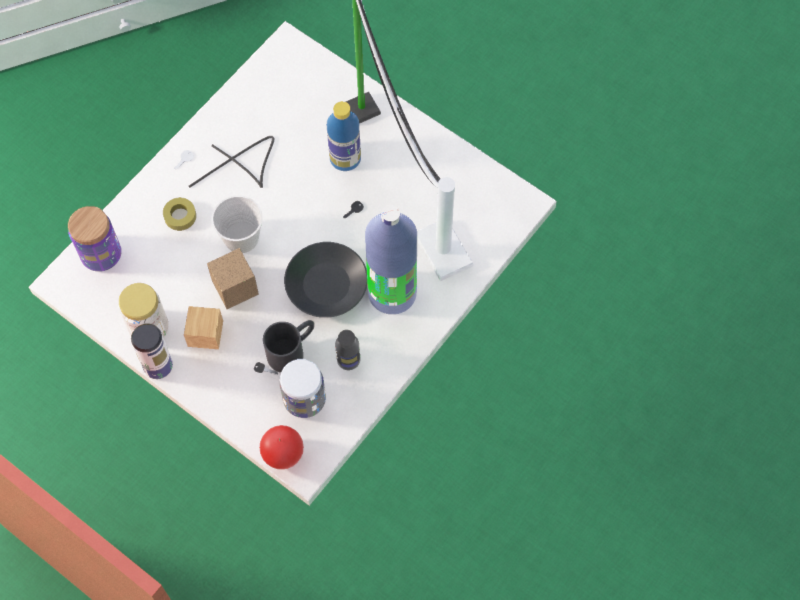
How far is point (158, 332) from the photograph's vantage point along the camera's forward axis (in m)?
2.508

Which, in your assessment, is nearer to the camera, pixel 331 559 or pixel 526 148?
pixel 331 559

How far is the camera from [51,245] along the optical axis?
354.5 centimetres

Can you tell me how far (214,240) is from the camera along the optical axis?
2.728 m

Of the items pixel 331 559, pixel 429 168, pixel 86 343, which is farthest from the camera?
pixel 86 343

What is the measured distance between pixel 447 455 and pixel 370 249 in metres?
0.980

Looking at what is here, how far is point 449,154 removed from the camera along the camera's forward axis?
2800 mm

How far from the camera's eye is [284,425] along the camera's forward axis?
2.528 metres

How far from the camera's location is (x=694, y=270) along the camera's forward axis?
3.511 m

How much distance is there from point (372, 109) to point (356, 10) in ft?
1.054

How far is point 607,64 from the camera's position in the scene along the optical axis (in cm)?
374.7

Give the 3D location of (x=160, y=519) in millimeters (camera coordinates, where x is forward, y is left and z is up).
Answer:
(3269, 528, -484)

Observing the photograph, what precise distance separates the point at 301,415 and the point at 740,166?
1.549 metres

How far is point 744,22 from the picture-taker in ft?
12.456

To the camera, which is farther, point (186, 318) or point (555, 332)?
point (555, 332)

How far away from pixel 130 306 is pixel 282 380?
0.294m

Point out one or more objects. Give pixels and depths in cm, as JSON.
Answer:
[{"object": "cup", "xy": [238, 222], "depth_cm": 273.7}, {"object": "box", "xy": [233, 278], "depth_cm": 261.0}]

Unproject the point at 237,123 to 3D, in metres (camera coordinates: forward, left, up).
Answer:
(2.830, 0.310, 0.337)
